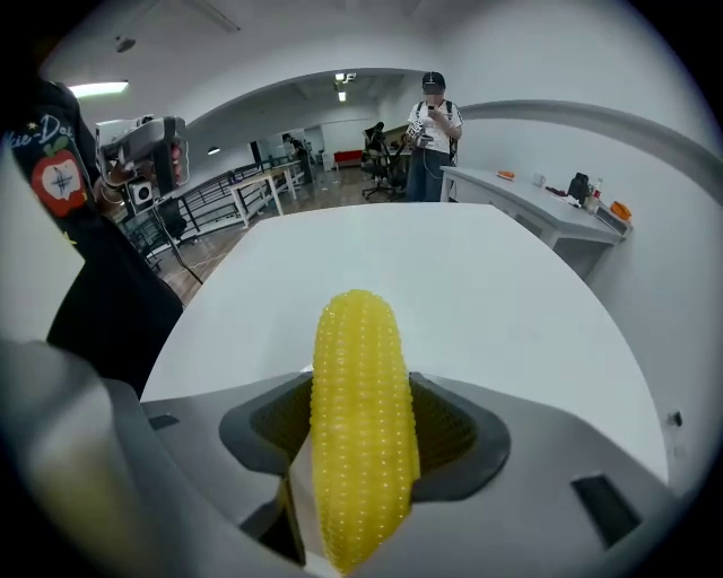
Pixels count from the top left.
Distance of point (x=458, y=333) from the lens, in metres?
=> Approximately 0.167 metres
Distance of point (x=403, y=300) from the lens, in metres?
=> Approximately 0.208 metres
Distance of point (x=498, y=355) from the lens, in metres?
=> Approximately 0.142 metres
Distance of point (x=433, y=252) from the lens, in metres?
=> Approximately 0.271 metres
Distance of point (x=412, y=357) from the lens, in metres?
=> Approximately 0.158 metres
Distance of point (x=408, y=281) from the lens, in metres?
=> Approximately 0.230 metres
